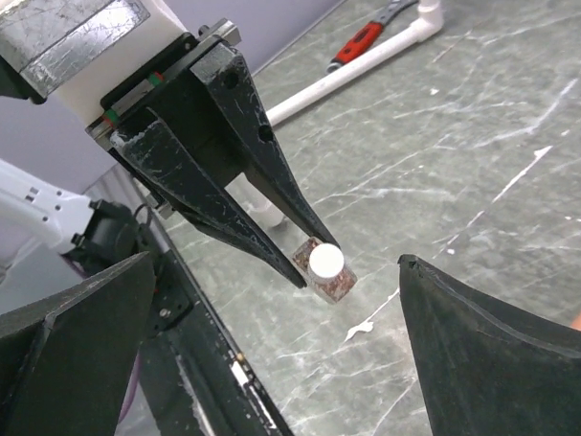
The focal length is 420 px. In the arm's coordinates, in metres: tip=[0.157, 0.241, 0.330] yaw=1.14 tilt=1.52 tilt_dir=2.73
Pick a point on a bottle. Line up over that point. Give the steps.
Bottle: at (327, 268)
Spot straight below the gripper: (417, 421)
Error right in the image ≈ 0.008 m (measured in the arm's xy plane; from this camera angle, the point appears left of the landing spot)
Error up in the image ≈ 0.016 m
Image right, in the arm's axes = (cos(yaw), sin(yaw)) = (cos(1.14), sin(1.14)) = (0.418, 0.909)
Image up, in the arm's axes = (-sin(yaw), cos(yaw)) = (-0.909, 0.418)
Move = error right × image right + error up × image up = 0.008 × (0.418, 0.909) + 0.016 × (-0.909, 0.418) = (-0.011, 0.014) m
Goal = tip + move = (0.157, 0.241) + (-0.011, 0.014) = (0.146, 0.255) m
Distance to move = √((-0.011)² + 0.014²) = 0.018 m
Lined up before the move (within 0.02 m)? 0.018 < 0.02, so yes
